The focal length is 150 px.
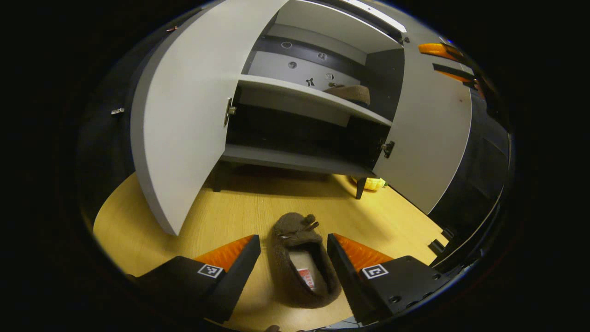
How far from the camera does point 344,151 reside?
59.4cm

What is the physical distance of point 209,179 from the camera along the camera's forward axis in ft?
1.240

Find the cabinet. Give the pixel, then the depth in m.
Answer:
(295, 159), 0.365 m

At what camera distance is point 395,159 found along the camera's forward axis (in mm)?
349

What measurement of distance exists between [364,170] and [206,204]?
17.55 inches

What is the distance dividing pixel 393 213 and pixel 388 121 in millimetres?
360

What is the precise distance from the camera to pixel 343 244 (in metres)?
0.116

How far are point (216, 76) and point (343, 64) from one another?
61.7cm

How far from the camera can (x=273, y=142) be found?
0.459m

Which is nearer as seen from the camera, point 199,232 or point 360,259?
point 360,259

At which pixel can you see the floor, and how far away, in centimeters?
[221, 216], 26.9 centimeters

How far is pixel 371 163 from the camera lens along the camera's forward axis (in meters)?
0.438

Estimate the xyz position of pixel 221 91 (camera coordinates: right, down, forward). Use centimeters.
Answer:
(-10.5, -12.6, 16.6)

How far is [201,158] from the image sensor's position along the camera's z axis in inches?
6.43

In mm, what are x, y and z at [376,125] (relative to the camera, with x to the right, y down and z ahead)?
(287, -169, 433)

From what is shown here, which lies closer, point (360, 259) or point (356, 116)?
point (360, 259)

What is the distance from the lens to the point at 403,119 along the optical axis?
0.339 m

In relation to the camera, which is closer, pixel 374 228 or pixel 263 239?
pixel 263 239

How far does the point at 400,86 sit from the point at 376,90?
13.3 cm
